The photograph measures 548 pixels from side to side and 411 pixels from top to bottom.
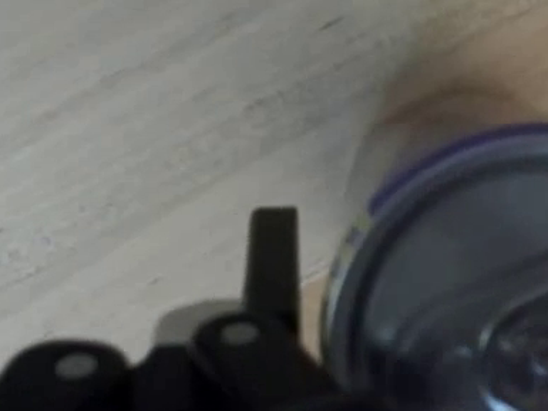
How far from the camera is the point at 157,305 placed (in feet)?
0.83

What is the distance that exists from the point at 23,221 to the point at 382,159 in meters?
0.09

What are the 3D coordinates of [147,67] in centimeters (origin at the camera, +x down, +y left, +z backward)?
(-3.3, 3.0, -24.5)

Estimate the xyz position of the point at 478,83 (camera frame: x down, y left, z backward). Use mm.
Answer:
(-28, -47, -240)

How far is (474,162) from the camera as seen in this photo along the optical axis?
139 mm

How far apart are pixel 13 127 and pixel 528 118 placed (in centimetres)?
12.1

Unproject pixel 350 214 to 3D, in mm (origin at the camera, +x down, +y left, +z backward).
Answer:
(2, -18, -244)

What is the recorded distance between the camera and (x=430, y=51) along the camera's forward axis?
0.24 metres

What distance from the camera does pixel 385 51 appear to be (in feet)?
0.79

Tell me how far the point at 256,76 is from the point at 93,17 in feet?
0.13

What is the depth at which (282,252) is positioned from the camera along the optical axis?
0.486 feet

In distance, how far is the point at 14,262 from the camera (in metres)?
0.25

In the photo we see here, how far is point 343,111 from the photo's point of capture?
0.24 metres

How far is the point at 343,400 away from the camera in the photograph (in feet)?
0.34

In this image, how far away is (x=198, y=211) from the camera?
249 mm
